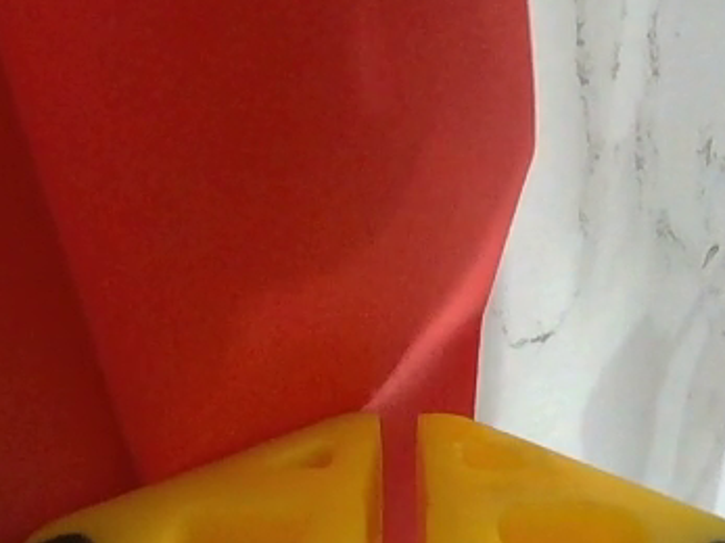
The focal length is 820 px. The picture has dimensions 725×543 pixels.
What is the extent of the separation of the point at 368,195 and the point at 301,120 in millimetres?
15

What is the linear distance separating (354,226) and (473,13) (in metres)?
0.032

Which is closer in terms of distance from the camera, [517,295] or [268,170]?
[268,170]

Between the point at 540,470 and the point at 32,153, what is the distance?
2.02 inches

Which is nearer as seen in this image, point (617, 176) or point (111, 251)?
point (111, 251)

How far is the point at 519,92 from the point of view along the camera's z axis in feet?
0.377

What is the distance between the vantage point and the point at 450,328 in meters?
0.115

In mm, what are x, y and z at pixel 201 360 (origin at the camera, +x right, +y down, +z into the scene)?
(-15, 8, 79)

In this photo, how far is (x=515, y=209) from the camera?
123mm

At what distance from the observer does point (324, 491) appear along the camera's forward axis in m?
0.073

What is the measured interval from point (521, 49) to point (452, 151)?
0.069 ft

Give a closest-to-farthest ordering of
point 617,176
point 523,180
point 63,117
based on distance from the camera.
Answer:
point 63,117, point 523,180, point 617,176

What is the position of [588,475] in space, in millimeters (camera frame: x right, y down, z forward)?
(21, 19, 76)

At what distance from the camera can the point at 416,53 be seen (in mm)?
93

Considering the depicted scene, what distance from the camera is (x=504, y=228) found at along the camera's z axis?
0.401 feet

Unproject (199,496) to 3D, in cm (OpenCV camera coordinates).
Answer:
(-1.4, 1.9, 7.3)

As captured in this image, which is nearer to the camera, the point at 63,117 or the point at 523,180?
the point at 63,117

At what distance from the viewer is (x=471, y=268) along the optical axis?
0.381 feet

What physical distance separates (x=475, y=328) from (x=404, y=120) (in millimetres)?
41

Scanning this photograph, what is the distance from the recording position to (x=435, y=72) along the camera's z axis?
3.80 inches

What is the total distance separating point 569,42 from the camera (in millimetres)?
125

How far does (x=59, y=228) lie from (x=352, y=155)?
0.034 meters

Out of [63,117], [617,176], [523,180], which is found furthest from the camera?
[617,176]
